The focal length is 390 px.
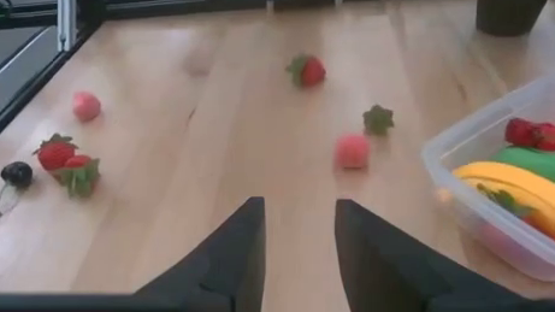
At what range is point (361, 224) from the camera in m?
0.09

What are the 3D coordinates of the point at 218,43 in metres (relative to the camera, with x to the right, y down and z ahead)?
(-0.086, -0.162, 0.560)

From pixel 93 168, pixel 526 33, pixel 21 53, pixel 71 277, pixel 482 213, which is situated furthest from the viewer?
pixel 21 53

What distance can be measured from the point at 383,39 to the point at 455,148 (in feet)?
0.90

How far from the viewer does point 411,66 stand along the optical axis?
1.509 ft

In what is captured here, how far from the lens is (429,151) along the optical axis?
0.28 m

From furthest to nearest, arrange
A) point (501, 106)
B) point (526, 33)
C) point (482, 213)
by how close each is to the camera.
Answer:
point (526, 33) → point (501, 106) → point (482, 213)

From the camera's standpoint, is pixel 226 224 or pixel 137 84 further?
pixel 137 84

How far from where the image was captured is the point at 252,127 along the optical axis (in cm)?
40.5

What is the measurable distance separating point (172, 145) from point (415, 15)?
0.40 metres

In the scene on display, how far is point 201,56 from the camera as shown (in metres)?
0.54

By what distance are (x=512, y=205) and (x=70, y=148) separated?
1.242ft

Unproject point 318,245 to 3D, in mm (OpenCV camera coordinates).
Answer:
(30, 66, 288)

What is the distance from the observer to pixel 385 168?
34.1 centimetres

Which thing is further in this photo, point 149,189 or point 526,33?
point 526,33

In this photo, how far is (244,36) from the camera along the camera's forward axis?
568 millimetres

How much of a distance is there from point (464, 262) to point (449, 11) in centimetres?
42.2

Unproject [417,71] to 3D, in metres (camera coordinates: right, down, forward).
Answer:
(0.160, -0.097, 0.452)

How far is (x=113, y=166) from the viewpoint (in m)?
0.38

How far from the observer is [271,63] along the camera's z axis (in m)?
0.50

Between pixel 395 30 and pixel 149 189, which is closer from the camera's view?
pixel 149 189

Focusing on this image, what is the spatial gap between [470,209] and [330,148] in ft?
0.45
